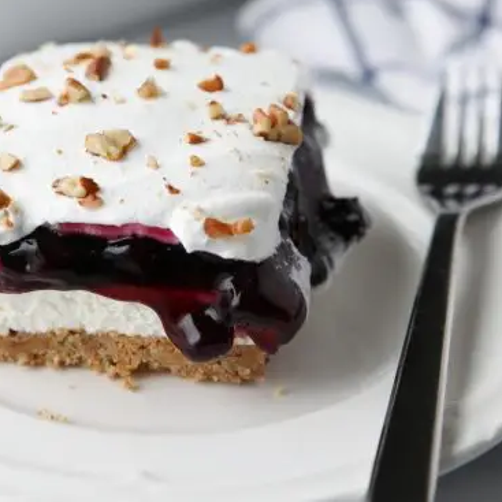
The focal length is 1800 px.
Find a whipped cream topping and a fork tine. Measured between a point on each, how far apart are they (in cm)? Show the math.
Whipped cream topping: pixel (142, 164), depth ~ 38.6 cm
Fork tine: pixel (469, 114), depth ~ 47.2 cm
Offset across the image ~ 8.6 cm
Depth offset = 47.2 - 38.6 = 8.6 cm
Total distance = sqrt(offset across the image**2 + depth offset**2) = sqrt(8.6**2 + 8.6**2) = 12.2 cm
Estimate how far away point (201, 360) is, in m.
0.382
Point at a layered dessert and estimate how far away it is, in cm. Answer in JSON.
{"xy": [137, 212], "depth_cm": 37.4}
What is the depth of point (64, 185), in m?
0.380
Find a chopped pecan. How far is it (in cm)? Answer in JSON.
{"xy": [227, 227], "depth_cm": 37.2}
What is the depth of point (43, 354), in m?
0.399
